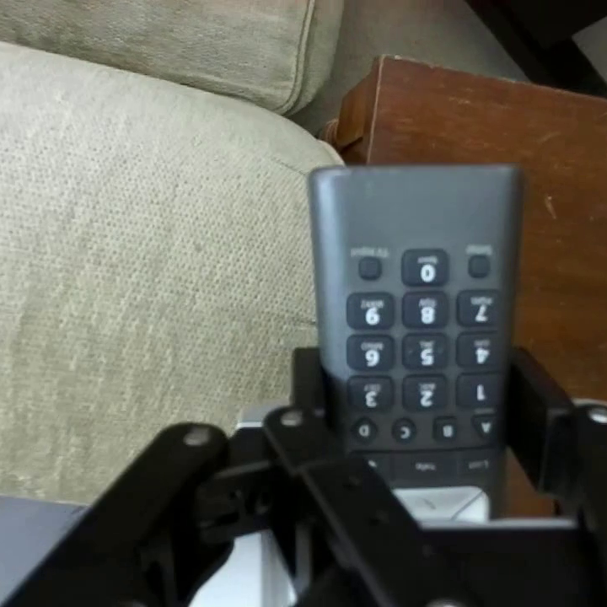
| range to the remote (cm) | 14.2 |
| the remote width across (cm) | 4.6 |
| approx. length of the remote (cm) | 7.9 |
